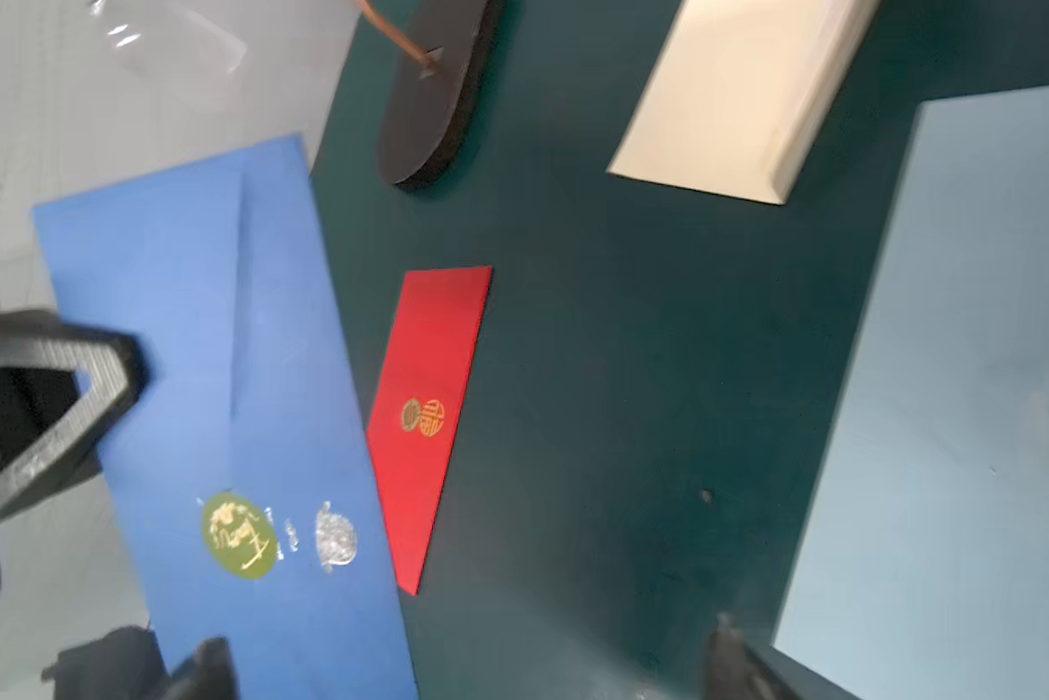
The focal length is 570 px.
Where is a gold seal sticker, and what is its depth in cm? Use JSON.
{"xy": [236, 530], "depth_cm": 19.6}
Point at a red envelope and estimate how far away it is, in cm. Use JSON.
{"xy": [430, 345], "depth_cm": 46.1}
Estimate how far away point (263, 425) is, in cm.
18.8
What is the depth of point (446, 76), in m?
0.53
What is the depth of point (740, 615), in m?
0.25
